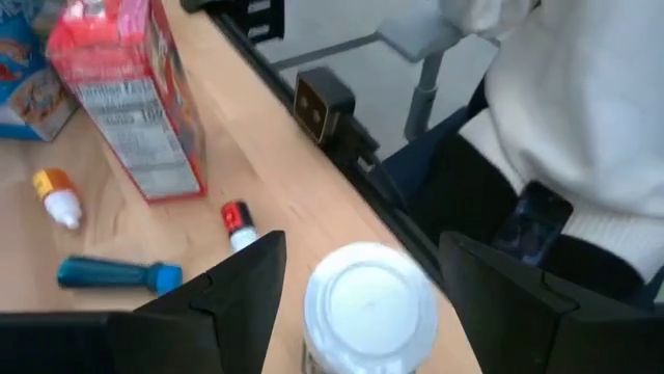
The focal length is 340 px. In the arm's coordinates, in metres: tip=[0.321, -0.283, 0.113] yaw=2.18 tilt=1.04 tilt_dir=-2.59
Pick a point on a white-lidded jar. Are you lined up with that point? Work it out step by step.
White-lidded jar: pixel (370, 308)
Where the gripper would land if it went straight down: (362, 259)
Gap right in the image ~ 0.003 m
Gap up in the image ~ -0.015 m
Image right, in the arm's axes = (cos(yaw), sin(yaw)) = (cos(2.18), sin(2.18)) = (-0.572, 0.820)
Image up, in the arm's axes = (-sin(yaw), cos(yaw)) = (-0.820, -0.572)
Move = gap right * image right + gap up * image up = 0.003 * (-0.572, 0.820) + (-0.015) * (-0.820, -0.572) = (0.011, 0.011) m
Goal = tip + move = (0.321, -0.283) + (0.011, 0.011) = (0.332, -0.272) m
Length of the move = sqrt(0.011**2 + 0.011**2) = 0.016 m
Lined up (within 0.02 m)? 0.016 < 0.02, so yes
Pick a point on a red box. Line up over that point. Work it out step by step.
Red box: pixel (130, 99)
Where the gripper would land if it went straight down: (362, 259)
Gap right in the image ~ -0.111 m
Gap up in the image ~ 0.085 m
Image right, in the arm's axes = (cos(yaw), sin(yaw)) = (cos(2.18), sin(2.18)) = (-0.572, 0.820)
Image up, in the arm's axes = (-sin(yaw), cos(yaw)) = (-0.820, -0.572)
Move = gap right * image right + gap up * image up = -0.111 * (-0.572, 0.820) + 0.085 * (-0.820, -0.572) = (-0.006, -0.140) m
Goal = tip + move = (0.321, -0.283) + (-0.006, -0.140) = (0.315, -0.423) m
Length of the move = sqrt((-0.006)**2 + (-0.140)**2) = 0.140 m
Lined up to begin with (within 0.02 m)? 0.140 >= 0.02, so no
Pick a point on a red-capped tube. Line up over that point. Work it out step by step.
Red-capped tube: pixel (240, 220)
Where the gripper would land if it went straight down: (362, 259)
Gap right in the image ~ -0.064 m
Gap up in the image ~ 0.069 m
Image right, in the arm's axes = (cos(yaw), sin(yaw)) = (cos(2.18), sin(2.18)) = (-0.572, 0.820)
Image up, in the arm's axes = (-sin(yaw), cos(yaw)) = (-0.820, -0.572)
Move = gap right * image right + gap up * image up = -0.064 * (-0.572, 0.820) + 0.069 * (-0.820, -0.572) = (-0.020, -0.092) m
Goal = tip + move = (0.321, -0.283) + (-0.020, -0.092) = (0.301, -0.375) m
Length of the move = sqrt((-0.020)**2 + (-0.092)**2) = 0.094 m
Lined up to begin with (within 0.02 m)? 0.094 >= 0.02, so no
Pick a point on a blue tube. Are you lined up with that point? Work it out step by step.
Blue tube: pixel (117, 274)
Where the gripper would land if it went straight down: (362, 259)
Gap right in the image ~ -0.129 m
Gap up in the image ~ 0.030 m, ignoring height (the point only appears below the landing spot because of the viewpoint)
Image right, in the arm's axes = (cos(yaw), sin(yaw)) = (cos(2.18), sin(2.18)) = (-0.572, 0.820)
Image up, in the arm's axes = (-sin(yaw), cos(yaw)) = (-0.820, -0.572)
Move = gap right * image right + gap up * image up = -0.129 * (-0.572, 0.820) + 0.030 * (-0.820, -0.572) = (0.049, -0.123) m
Goal = tip + move = (0.321, -0.283) + (0.049, -0.123) = (0.370, -0.406) m
Length of the move = sqrt(0.049**2 + (-0.123)**2) = 0.132 m
Lined up (within 0.02 m)? 0.132 >= 0.02, so no
